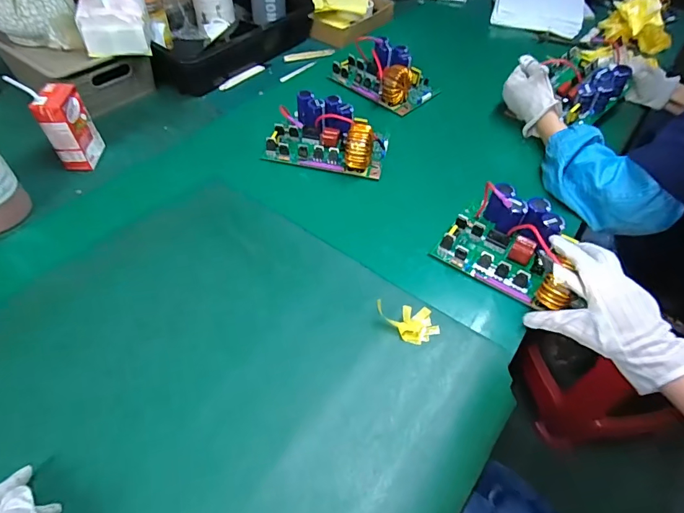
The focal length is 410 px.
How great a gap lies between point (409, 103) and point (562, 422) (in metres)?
0.845

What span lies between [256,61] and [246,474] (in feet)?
2.587

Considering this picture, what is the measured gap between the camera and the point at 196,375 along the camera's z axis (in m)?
0.442

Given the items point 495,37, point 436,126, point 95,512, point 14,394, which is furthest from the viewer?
point 495,37

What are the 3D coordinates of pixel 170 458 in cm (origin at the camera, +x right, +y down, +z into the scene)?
(-16.4, 19.3, 38.7)

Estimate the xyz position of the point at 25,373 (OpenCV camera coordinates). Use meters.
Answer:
(-0.333, 0.123, 0.426)

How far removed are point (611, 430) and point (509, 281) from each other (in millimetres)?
678

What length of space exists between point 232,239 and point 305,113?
0.268m

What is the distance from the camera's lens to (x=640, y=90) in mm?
783

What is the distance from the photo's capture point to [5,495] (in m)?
0.320

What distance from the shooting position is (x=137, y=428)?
39.8 cm

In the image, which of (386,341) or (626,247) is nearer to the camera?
(386,341)

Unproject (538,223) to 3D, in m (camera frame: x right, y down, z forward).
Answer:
(0.250, -0.041, 0.516)

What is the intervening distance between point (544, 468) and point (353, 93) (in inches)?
40.24

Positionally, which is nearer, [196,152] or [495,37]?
[196,152]

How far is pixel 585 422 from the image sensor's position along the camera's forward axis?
3.166ft

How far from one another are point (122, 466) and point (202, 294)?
19.7cm

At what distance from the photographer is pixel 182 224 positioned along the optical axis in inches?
22.61

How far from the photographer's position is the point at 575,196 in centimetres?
60.1

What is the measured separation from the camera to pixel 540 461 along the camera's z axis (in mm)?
1045

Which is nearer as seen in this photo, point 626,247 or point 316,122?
point 316,122

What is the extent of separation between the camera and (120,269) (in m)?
0.519

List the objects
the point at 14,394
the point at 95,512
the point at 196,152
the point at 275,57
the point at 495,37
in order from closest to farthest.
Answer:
1. the point at 95,512
2. the point at 14,394
3. the point at 196,152
4. the point at 275,57
5. the point at 495,37
